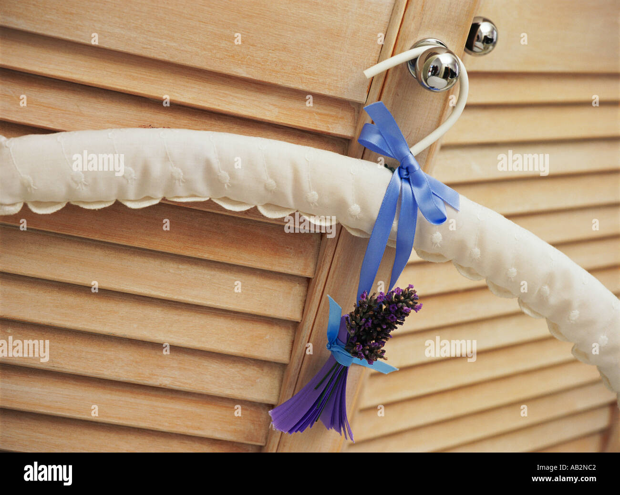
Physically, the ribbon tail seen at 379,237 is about 0.085 meters in length.
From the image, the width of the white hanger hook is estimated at 0.056 meters.
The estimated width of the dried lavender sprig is 0.030 meters.
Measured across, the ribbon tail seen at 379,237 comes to 0.011 meters.
